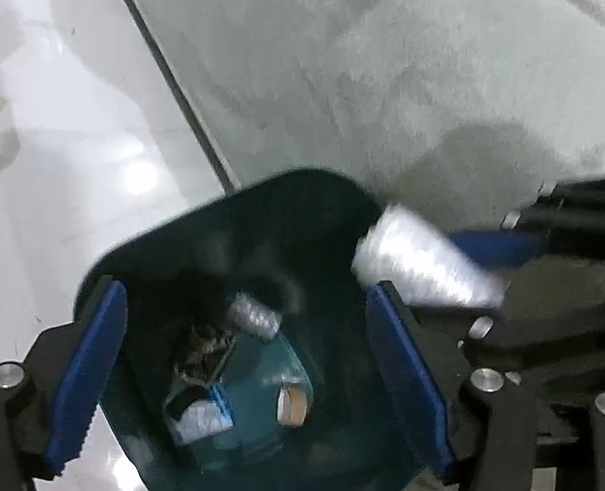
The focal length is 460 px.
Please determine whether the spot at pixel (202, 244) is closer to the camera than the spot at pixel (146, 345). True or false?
true
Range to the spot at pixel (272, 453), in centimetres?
50.2 cm
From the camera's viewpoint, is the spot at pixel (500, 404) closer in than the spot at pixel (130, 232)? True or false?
true
